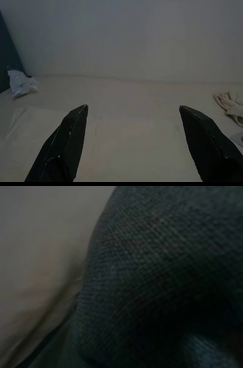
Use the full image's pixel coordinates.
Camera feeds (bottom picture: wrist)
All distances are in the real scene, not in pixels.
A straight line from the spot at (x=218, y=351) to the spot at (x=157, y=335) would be 24 mm long.
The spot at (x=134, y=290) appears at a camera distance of 70 mm.
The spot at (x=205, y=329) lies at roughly 62 mm from the camera.
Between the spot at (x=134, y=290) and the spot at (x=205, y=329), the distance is 33 mm.
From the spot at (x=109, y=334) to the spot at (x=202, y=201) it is 70 mm.
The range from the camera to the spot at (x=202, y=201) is 63 mm.
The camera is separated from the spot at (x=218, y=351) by 62 mm.
